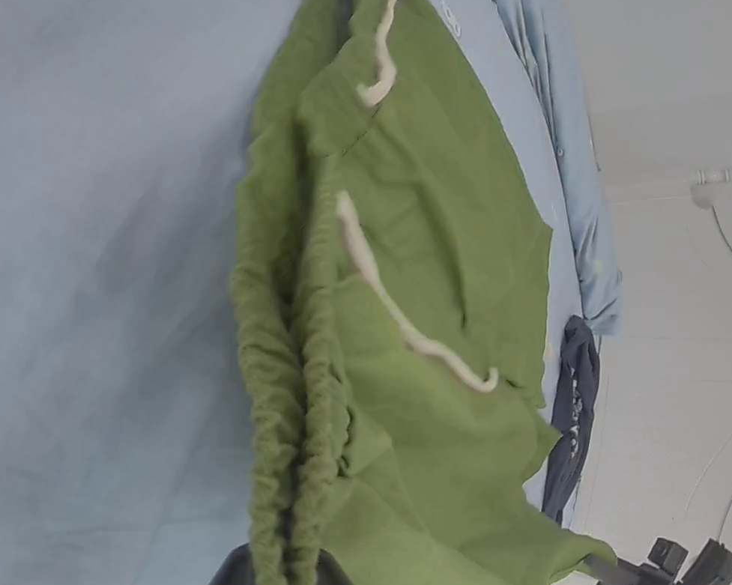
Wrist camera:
Check which of the surface at column 397, row 198 and the surface at column 154, row 538 is farther from the camera.
the surface at column 397, row 198
Find the distance between the surface at column 349, row 30 and the camera. A rough figure will do.
184 mm
How far into the scene is the surface at column 185, row 443, counting from the camera? A rough figure will do.
119 mm
How far is the surface at column 76, row 331 from where the picture was taken? A rough figure will do.
92 mm
